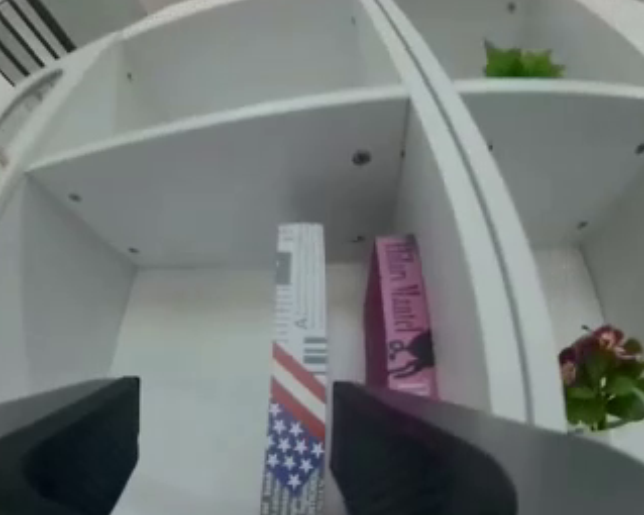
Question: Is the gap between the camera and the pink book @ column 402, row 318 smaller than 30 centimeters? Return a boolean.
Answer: true

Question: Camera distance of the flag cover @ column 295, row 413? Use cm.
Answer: 18

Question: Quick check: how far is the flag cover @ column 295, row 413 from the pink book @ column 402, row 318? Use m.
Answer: 0.09

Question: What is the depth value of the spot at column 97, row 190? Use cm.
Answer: 26

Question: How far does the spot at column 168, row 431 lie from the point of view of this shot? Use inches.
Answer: 13

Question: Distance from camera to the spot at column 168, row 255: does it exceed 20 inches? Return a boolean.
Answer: false

